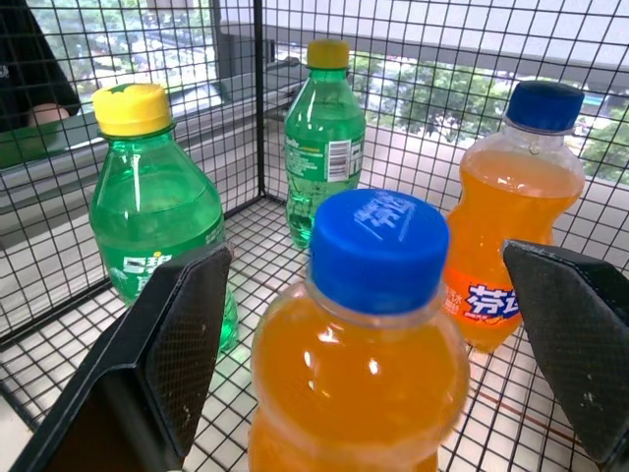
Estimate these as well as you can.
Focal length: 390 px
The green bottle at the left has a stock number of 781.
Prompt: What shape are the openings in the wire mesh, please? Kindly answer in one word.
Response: Square

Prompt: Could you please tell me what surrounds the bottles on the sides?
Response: Black wire mesh panels

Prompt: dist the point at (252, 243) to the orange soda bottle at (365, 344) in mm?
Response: 263 millimetres

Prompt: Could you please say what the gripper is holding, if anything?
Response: Nothing yet; its jaws are open

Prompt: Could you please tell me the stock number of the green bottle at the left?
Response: The stock number of the green bottle at the left is 781.

